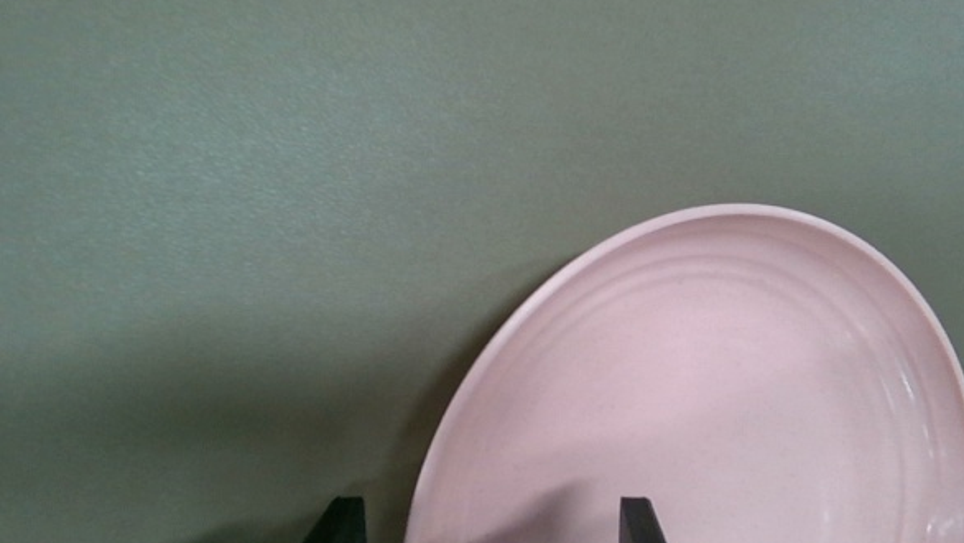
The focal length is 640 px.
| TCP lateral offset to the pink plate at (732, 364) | Right: 2.9 inches. |
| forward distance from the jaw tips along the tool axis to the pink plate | 1.6 inches. |
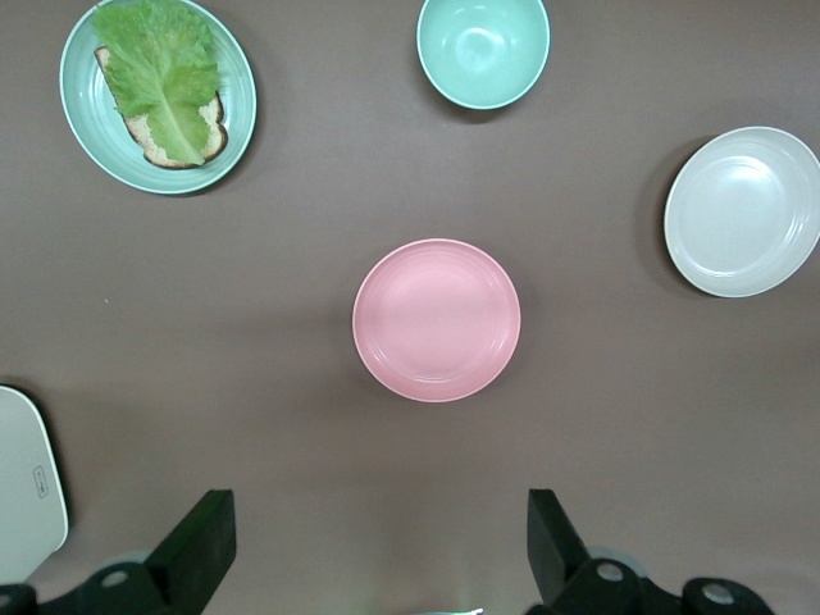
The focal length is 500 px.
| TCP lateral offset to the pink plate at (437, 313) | Right: 1.5 inches. |
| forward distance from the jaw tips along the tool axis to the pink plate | 17.5 inches. |
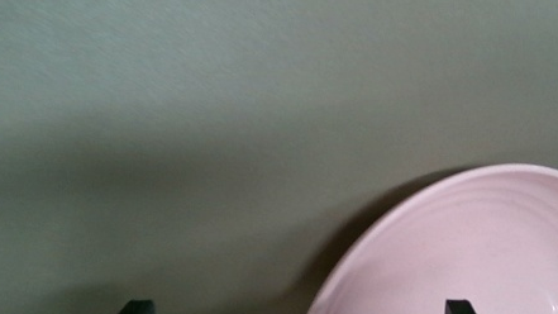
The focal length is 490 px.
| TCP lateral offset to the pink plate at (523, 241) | Right: 4.0 inches. |
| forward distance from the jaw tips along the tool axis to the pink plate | 2.8 inches. |
